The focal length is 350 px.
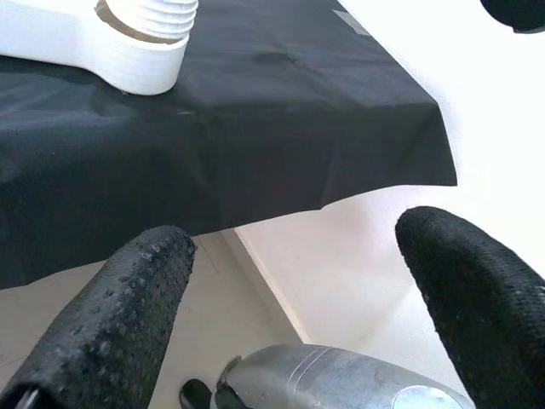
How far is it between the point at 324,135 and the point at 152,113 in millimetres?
186

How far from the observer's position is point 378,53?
543mm

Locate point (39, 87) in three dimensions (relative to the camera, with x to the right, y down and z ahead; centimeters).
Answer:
(-15.8, -8.0, 23.2)

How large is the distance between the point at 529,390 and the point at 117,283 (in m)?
0.075

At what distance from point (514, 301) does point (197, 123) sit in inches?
9.87

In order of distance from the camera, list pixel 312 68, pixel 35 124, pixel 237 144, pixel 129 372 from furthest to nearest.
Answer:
pixel 312 68 > pixel 237 144 > pixel 35 124 > pixel 129 372

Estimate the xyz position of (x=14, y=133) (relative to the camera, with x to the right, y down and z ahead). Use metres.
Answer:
(-0.156, -0.044, 0.207)

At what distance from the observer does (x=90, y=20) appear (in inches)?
8.50

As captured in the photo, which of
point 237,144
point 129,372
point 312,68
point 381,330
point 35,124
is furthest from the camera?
point 381,330

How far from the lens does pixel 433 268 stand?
85 millimetres

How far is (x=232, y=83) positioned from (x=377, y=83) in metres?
0.234

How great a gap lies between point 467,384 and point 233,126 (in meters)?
0.262

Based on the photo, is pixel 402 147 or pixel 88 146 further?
pixel 402 147

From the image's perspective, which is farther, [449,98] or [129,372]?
[449,98]

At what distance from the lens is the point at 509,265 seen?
6.8 centimetres

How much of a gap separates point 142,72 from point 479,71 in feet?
1.451

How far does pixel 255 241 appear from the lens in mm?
960

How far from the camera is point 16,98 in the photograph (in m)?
0.219

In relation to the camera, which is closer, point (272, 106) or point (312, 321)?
point (272, 106)

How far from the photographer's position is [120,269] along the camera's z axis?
0.069 metres

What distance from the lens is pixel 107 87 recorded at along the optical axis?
252mm

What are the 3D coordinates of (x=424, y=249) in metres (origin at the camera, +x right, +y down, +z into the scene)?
(0.039, 0.011, 0.088)

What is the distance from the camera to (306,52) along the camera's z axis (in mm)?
450
